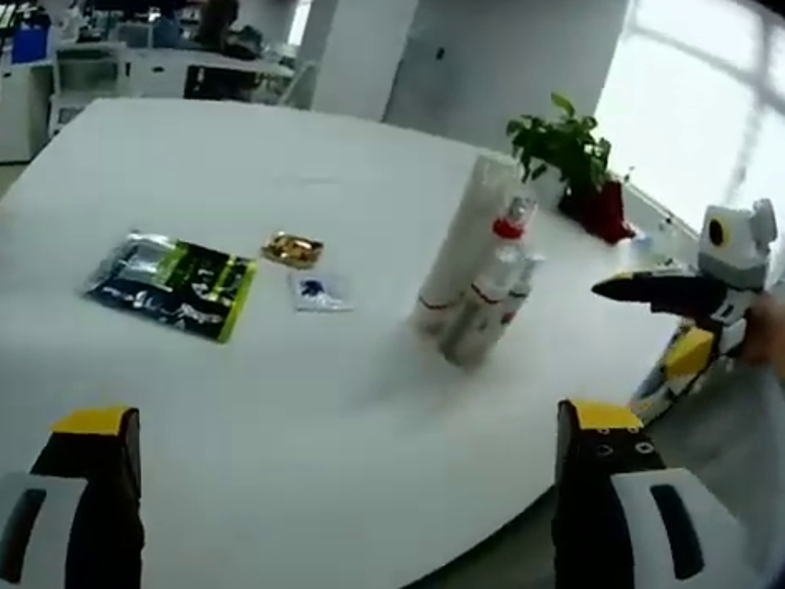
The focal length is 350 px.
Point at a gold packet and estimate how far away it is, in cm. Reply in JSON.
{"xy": [296, 251], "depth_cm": 41.3}
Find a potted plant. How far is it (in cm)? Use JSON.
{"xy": [561, 156], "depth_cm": 87.5}
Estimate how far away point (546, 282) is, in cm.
52.8
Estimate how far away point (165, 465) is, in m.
0.171
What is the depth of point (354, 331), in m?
0.329
